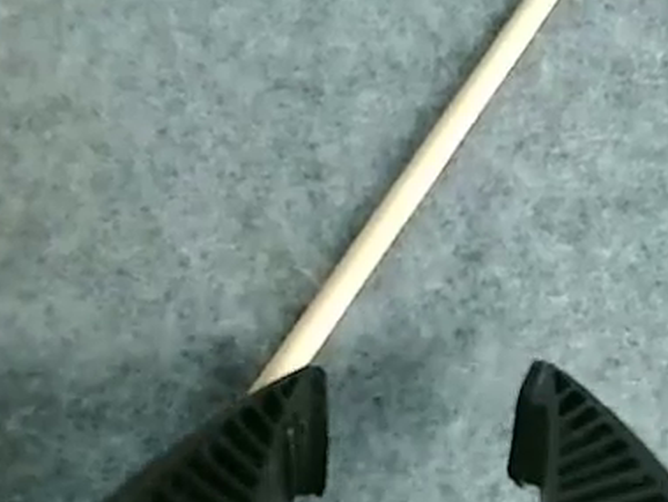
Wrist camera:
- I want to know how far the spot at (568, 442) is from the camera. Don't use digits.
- Ten centimetres.
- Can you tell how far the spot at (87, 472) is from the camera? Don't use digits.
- Thirteen centimetres.
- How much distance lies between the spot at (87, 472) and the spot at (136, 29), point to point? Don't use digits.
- Eight centimetres.
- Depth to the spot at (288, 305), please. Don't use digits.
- Fourteen centimetres.
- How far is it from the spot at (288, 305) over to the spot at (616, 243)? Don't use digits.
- Six centimetres.
